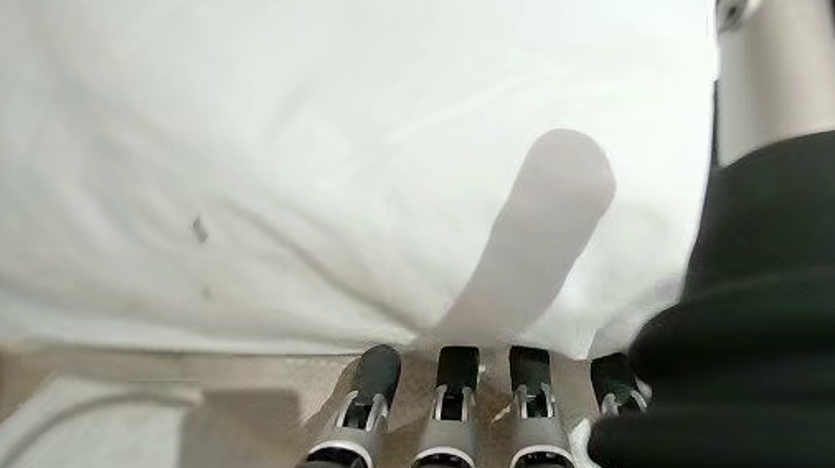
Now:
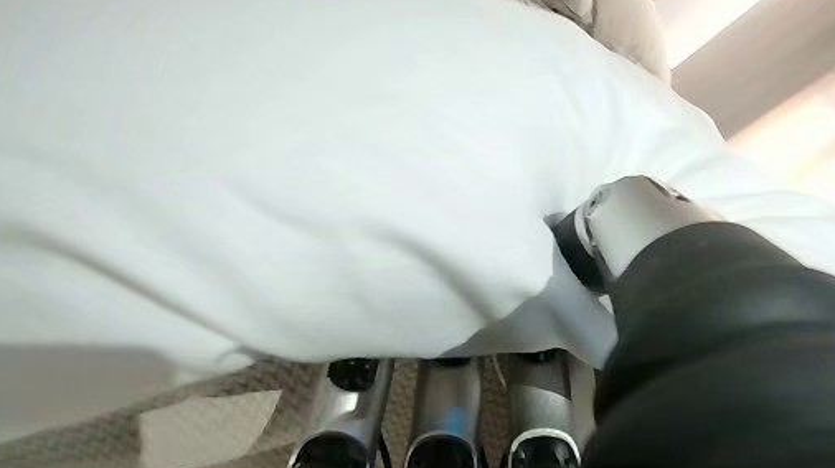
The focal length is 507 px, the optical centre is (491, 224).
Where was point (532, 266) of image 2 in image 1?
out of view
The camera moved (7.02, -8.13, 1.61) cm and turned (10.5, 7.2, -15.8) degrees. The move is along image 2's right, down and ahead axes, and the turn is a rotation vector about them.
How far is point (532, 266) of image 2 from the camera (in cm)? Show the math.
Match in image 1: out of view, so can't triangulate
Depth ≈ 10.8 cm
